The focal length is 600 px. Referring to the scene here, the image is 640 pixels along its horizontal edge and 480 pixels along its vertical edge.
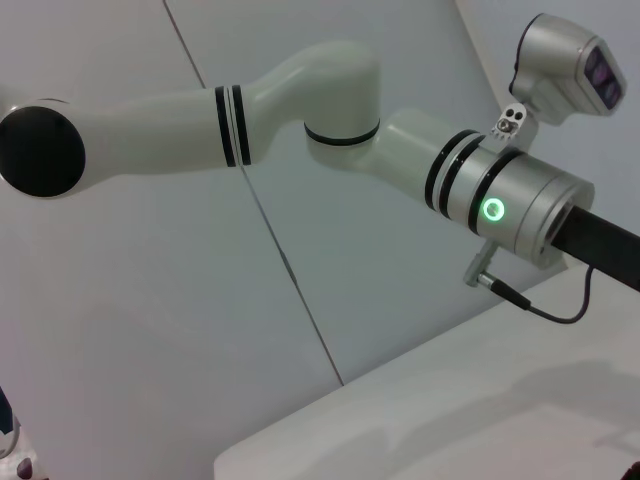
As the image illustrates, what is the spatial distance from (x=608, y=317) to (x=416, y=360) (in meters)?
0.25

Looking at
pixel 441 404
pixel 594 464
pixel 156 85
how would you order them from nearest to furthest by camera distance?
pixel 594 464
pixel 441 404
pixel 156 85

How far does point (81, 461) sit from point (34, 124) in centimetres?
55.1

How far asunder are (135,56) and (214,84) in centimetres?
11.2

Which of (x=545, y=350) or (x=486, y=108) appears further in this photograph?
(x=486, y=108)

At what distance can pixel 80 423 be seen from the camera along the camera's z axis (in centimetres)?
80.8

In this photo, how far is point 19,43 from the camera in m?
0.81

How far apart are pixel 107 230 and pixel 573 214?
619mm

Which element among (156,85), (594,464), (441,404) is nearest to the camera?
(594,464)

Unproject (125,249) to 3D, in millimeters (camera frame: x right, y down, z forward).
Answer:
(-274, 10, 831)

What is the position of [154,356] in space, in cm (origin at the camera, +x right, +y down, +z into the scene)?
(-23.4, 15.7, 83.0)

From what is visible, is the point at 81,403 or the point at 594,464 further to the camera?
the point at 81,403

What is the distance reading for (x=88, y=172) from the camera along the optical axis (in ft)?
1.45

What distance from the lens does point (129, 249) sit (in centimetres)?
83.2

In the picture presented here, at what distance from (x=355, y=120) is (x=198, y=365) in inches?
19.58

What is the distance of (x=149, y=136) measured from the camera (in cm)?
45.1

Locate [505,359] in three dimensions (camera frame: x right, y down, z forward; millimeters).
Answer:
(206, 136, 702)

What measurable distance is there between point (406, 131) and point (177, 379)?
526 mm

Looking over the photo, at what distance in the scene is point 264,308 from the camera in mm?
862

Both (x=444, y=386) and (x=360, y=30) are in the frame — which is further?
(x=360, y=30)

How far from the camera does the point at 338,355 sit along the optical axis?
2.877 ft

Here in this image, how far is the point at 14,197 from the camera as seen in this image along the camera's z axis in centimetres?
80.5

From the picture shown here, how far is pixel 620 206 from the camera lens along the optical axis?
2.585 ft
